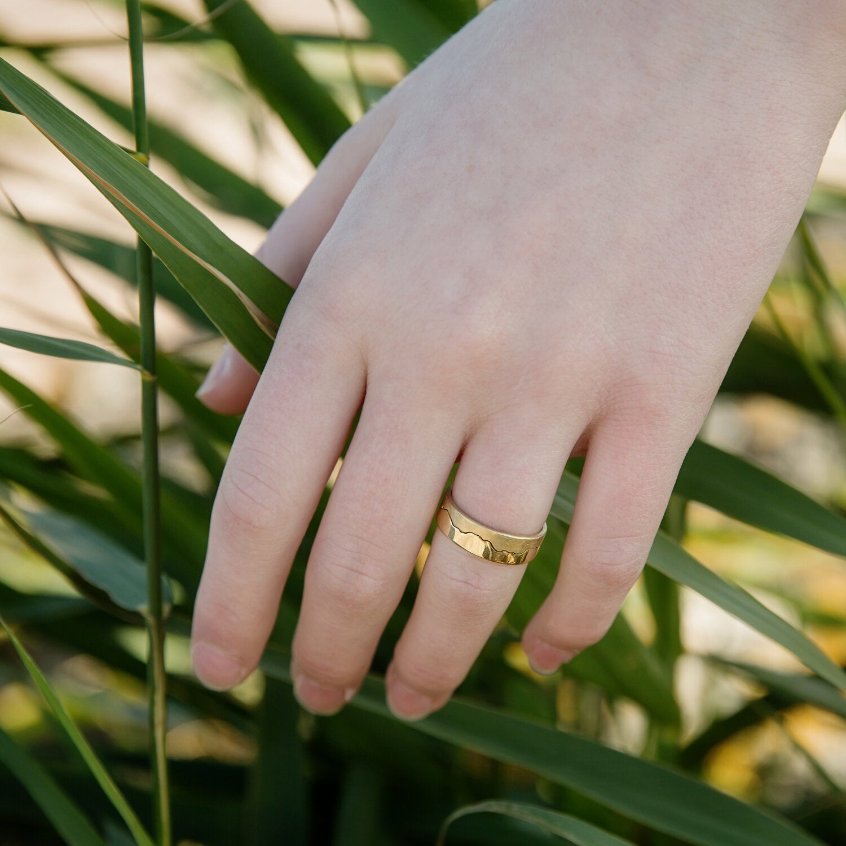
What's the depth to the gold ring? 225 millimetres
Can you estimate how long the gold ring is? 20 millimetres
